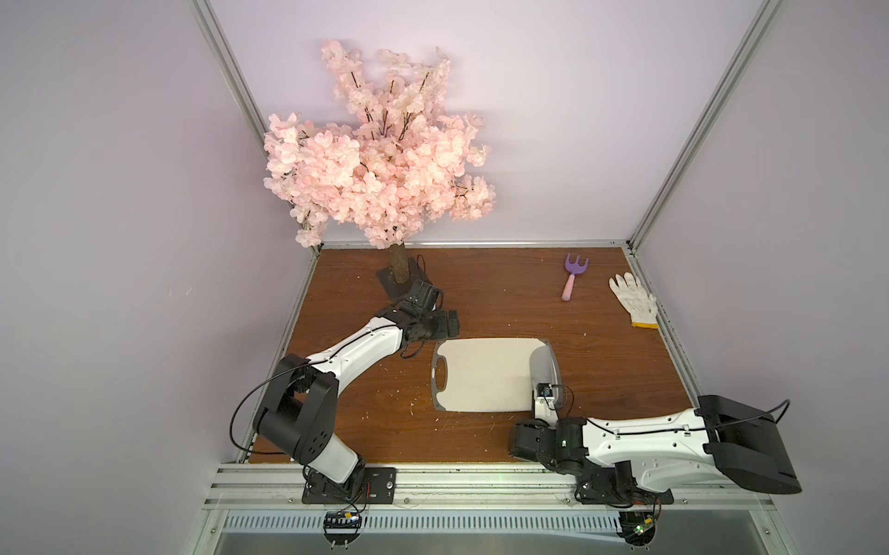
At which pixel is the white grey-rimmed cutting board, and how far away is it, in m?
(486, 375), 0.918 m
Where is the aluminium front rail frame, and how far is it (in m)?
(477, 488), 0.763 m
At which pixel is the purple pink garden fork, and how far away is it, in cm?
(576, 268), 115.1 cm
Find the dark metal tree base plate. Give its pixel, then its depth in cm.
(397, 291), 110.6 cm
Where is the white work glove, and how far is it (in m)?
(641, 306), 1.053 m
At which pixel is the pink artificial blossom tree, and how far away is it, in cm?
(383, 170), 73.6 cm
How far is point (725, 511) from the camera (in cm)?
72.6
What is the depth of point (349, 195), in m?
0.723
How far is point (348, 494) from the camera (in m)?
0.672
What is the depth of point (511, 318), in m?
1.033
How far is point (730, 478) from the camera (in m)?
0.438
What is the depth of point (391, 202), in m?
0.748
